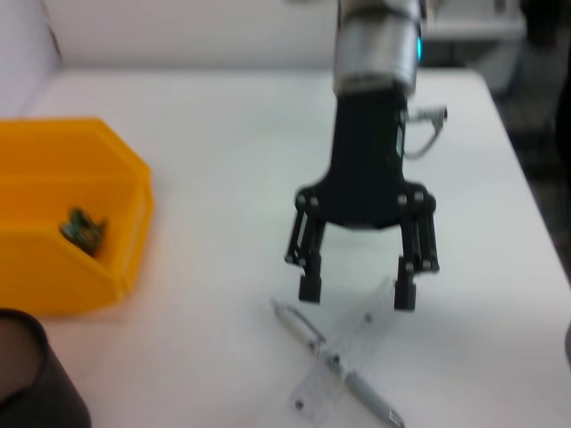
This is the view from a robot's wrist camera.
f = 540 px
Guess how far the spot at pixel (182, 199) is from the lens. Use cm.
56.9 cm
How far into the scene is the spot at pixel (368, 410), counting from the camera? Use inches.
15.7 in
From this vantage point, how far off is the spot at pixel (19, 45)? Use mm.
692 mm
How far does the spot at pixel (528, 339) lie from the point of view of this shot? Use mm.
439 mm
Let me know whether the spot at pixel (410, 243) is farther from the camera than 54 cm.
no
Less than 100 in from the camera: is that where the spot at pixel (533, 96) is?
yes
